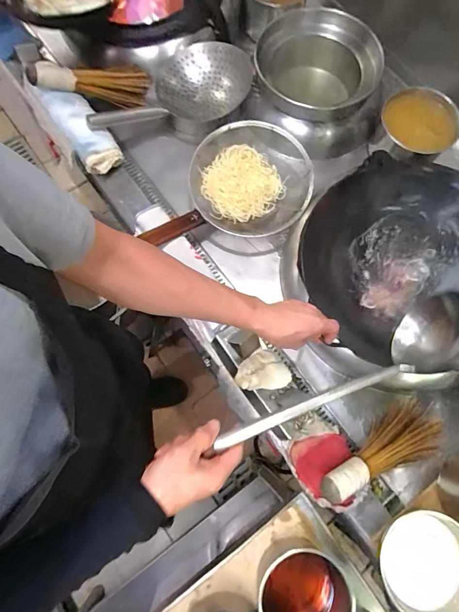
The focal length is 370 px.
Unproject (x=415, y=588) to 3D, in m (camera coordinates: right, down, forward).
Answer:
(0.315, 0.479, 0.628)

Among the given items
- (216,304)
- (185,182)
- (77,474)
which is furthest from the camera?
(185,182)

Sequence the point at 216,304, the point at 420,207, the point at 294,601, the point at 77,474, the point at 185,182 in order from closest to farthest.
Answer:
the point at 77,474 < the point at 216,304 < the point at 294,601 < the point at 420,207 < the point at 185,182

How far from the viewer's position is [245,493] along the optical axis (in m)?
1.25

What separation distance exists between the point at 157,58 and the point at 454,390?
3.794 ft

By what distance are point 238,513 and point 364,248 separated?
3.037 feet

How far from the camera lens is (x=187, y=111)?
955mm

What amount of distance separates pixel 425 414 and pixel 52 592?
717mm

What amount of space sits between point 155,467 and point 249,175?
28.32 inches

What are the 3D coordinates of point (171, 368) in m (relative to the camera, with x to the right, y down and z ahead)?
(-0.236, 0.256, 1.511)

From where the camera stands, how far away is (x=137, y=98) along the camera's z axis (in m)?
0.97

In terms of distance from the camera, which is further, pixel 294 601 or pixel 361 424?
pixel 361 424

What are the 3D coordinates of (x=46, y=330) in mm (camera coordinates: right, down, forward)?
(-169, 23, 343)

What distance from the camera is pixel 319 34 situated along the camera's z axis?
973 mm

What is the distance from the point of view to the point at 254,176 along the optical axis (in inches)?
36.59

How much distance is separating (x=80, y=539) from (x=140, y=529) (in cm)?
6.4

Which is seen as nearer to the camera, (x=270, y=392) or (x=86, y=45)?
(x=270, y=392)

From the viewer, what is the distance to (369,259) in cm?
83.2

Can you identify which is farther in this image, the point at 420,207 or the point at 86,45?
the point at 86,45

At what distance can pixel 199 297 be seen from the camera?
53.3cm

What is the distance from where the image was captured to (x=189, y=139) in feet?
3.22

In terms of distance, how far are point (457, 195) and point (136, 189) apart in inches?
28.30

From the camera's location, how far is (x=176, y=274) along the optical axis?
50.7 centimetres
